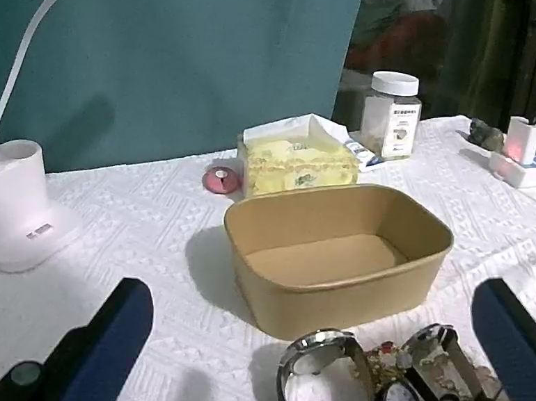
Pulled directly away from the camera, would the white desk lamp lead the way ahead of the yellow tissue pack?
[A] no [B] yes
[A] no

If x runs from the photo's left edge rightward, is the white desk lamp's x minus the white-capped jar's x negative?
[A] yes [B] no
[A] yes

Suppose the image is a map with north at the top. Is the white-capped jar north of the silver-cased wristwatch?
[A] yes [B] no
[A] yes

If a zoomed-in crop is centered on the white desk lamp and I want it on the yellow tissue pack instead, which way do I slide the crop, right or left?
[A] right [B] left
[A] right

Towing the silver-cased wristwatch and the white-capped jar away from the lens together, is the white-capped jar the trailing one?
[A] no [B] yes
[A] no

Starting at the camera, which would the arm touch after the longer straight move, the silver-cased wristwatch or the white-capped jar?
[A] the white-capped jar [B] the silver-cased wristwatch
[A] the white-capped jar

